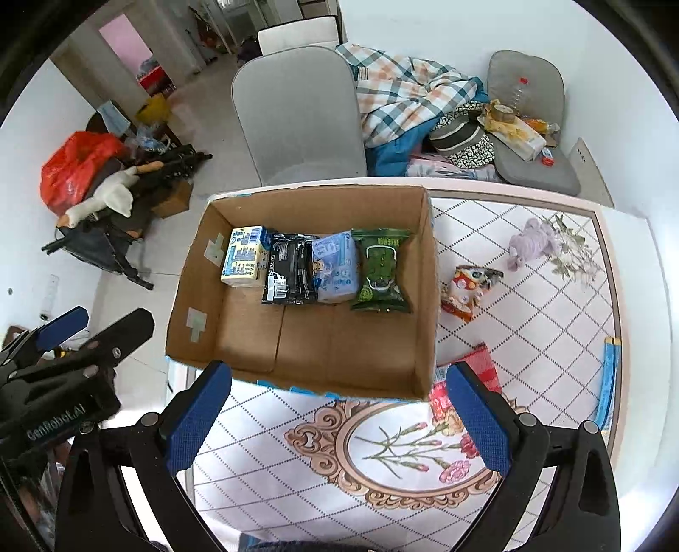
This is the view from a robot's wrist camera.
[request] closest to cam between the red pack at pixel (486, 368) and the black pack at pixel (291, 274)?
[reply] red pack
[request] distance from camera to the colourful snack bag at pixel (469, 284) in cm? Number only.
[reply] 30.9
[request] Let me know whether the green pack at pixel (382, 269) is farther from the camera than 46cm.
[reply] nope
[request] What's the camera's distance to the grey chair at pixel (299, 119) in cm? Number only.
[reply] 67.0
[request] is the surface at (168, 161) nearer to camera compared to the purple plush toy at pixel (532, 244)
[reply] nope
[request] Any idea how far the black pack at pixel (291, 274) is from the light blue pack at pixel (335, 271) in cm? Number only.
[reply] 7.3
